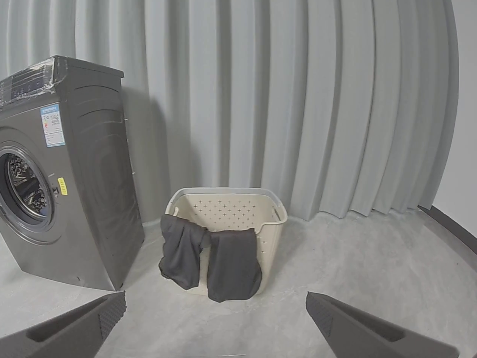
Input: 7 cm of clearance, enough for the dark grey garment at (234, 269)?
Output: no
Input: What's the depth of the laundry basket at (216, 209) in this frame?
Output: Roughly 81.2 cm.
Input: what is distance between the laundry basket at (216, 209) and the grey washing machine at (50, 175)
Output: The distance is about 61.4 cm.
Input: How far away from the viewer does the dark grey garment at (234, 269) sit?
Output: I'd estimate 56.7 cm.
